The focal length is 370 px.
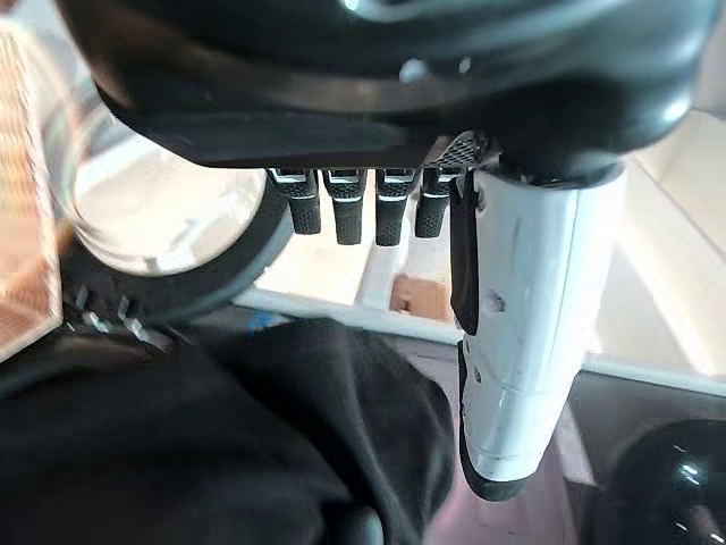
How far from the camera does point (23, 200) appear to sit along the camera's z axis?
0.386 metres

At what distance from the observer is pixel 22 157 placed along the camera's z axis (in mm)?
373

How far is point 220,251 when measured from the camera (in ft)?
1.566

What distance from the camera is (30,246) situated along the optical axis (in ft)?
1.347

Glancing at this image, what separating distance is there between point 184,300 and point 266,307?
102mm

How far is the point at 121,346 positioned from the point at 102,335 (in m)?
0.037

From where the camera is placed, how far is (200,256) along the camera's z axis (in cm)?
47.6

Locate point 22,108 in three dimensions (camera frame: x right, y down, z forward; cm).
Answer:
(-35.3, -15.9, 36.4)

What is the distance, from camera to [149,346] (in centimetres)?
47.7

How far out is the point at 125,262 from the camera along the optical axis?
0.474 metres

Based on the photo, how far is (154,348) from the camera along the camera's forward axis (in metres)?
0.479

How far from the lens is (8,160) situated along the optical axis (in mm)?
364

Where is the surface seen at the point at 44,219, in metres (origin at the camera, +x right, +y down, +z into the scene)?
(-0.369, -0.053, 0.409)

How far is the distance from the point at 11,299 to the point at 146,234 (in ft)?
0.527

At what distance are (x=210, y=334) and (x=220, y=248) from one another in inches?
4.63

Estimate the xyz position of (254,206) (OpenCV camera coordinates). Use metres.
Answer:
(-0.158, -0.080, 0.485)
